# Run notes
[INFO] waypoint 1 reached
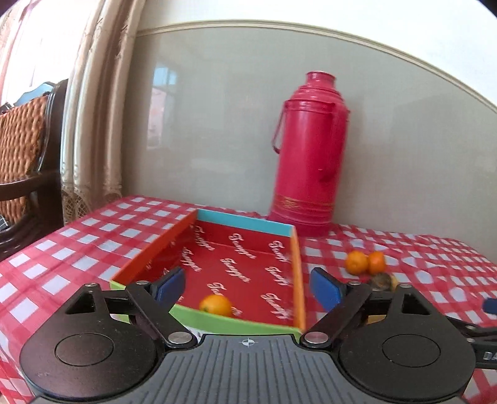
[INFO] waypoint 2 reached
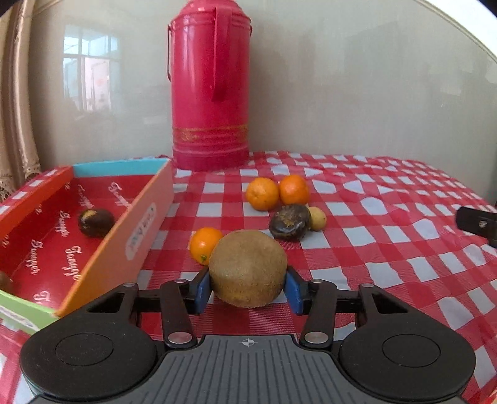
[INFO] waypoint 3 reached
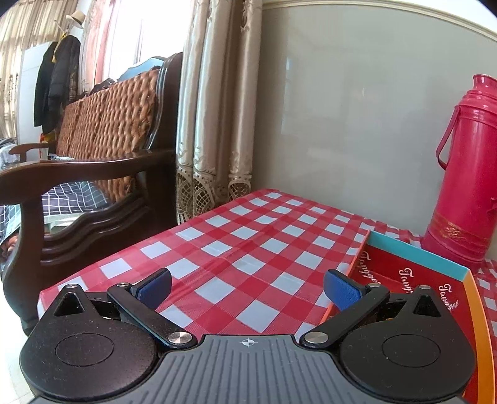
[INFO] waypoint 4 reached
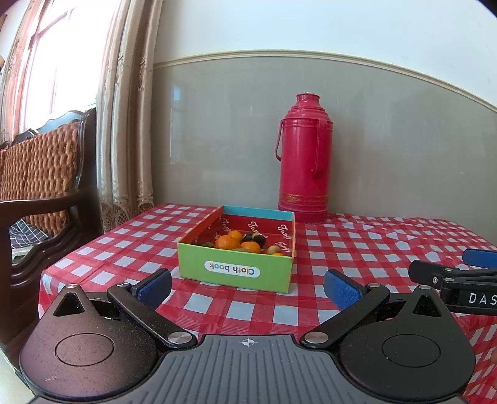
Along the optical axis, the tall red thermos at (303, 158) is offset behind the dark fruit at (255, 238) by fourteen centimetres.
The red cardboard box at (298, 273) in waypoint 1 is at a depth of twenty-one centimetres.
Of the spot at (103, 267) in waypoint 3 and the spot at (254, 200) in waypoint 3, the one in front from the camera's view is the spot at (103, 267) in waypoint 3.
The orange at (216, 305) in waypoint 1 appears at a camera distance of nineteen centimetres.
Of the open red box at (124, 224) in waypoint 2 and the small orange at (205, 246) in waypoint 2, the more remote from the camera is the small orange.
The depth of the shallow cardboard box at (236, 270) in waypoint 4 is twenty-nine centimetres.
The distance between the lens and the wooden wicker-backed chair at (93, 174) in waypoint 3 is forty-two centimetres.
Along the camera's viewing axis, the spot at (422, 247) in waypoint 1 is forty-four centimetres out.
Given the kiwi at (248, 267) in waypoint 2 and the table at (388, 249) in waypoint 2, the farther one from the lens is the table.
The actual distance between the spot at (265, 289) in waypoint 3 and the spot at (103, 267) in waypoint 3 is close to eighteen centimetres.
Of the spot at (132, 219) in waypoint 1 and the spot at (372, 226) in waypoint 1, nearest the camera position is the spot at (132, 219) in waypoint 1.
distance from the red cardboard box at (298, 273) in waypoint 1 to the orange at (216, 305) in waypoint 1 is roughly eight centimetres
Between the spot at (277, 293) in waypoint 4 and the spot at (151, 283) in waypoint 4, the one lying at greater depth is the spot at (277, 293) in waypoint 4.
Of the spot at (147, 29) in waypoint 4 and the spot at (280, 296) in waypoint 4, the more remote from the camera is the spot at (147, 29) in waypoint 4.
